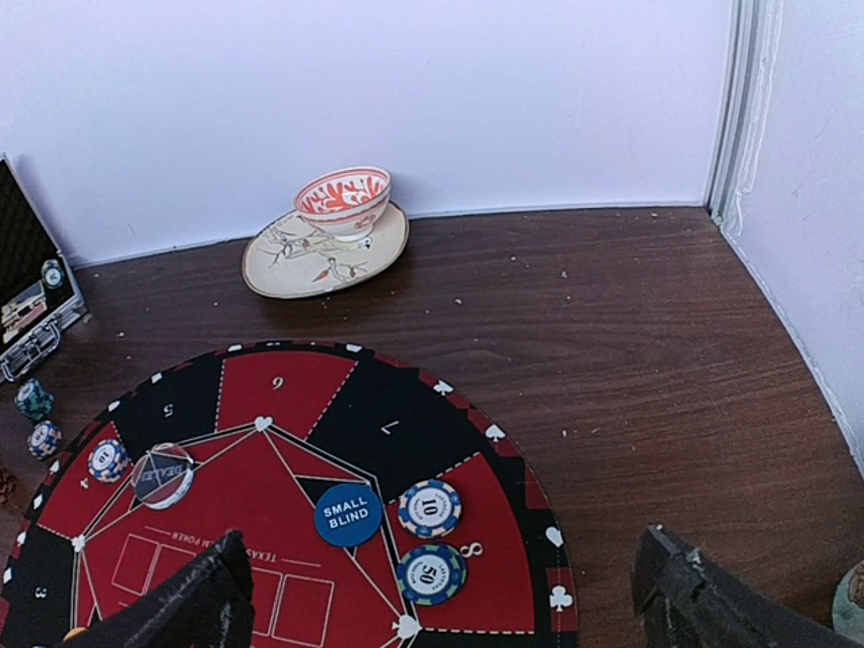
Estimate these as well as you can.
Measured against the claw, the blue small-blind disc located at 348,512 lies left.
To be level with the blue small-blind disc located at 348,512, the gripper must still advance fifteen centimetres.
